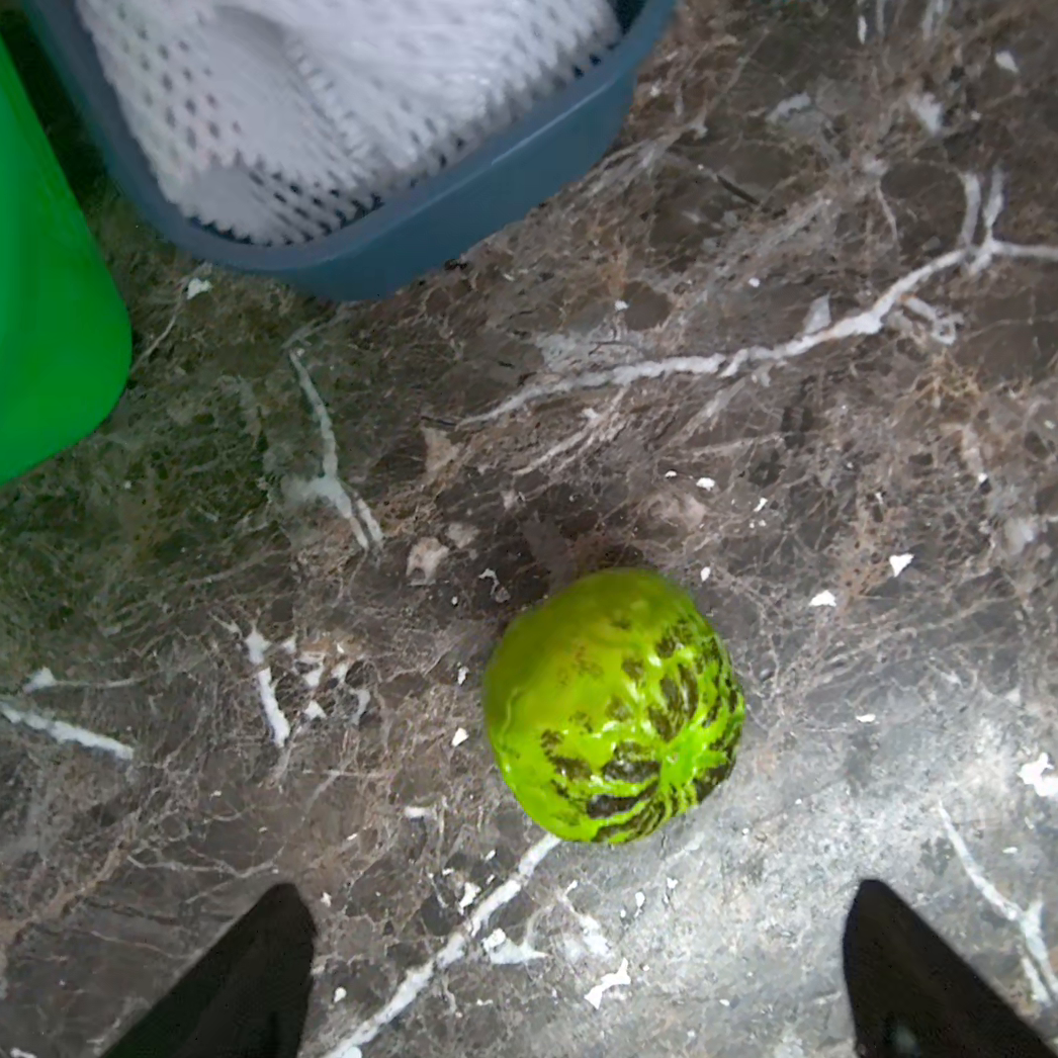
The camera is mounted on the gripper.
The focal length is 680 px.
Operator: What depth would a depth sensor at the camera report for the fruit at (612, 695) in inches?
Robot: 6.5
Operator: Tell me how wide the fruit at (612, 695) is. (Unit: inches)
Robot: 2.5
